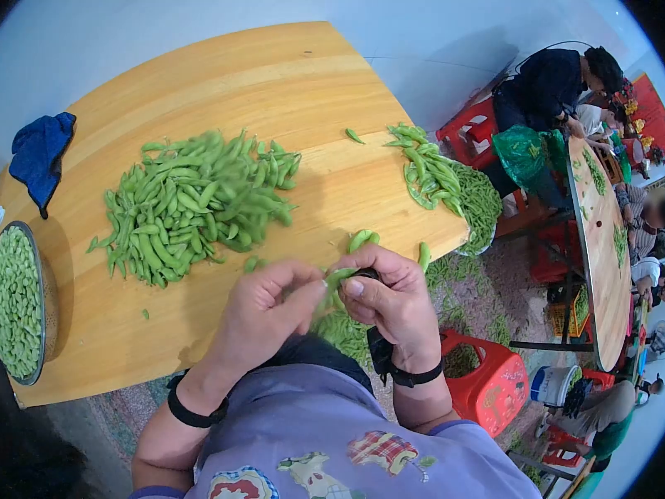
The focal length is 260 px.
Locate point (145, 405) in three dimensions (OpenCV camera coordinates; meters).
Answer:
(-0.202, 0.172, 0.183)

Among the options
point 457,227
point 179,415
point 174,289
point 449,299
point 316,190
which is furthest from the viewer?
point 449,299

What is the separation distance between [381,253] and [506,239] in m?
1.533

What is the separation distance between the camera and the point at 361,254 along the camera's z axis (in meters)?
0.216

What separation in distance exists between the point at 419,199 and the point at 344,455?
0.345 metres

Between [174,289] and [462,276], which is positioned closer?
[174,289]

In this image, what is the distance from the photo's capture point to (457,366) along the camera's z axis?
3.474ft

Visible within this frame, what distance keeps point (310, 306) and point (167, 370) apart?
219 mm

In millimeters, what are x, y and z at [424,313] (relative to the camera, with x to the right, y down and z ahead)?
(80, 55, 206)

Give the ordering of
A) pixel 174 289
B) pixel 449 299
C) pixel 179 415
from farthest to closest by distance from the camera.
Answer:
pixel 449 299 > pixel 174 289 > pixel 179 415

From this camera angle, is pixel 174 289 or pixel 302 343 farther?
pixel 302 343

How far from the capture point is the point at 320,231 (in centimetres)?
32.3

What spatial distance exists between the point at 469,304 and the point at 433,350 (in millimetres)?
1150

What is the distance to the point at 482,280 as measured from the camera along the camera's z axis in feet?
4.026

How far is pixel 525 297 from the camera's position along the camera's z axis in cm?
129.2

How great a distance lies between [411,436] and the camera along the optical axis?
21.5cm

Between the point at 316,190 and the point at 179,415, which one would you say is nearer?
the point at 179,415

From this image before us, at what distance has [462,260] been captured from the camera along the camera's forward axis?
122.0 centimetres

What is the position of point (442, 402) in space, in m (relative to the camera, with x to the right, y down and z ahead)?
(0.153, 0.209, 0.282)

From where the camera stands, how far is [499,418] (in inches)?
24.30

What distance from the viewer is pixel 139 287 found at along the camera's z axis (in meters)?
0.253

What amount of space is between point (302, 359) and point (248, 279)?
299 mm

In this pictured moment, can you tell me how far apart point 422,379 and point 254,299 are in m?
0.207
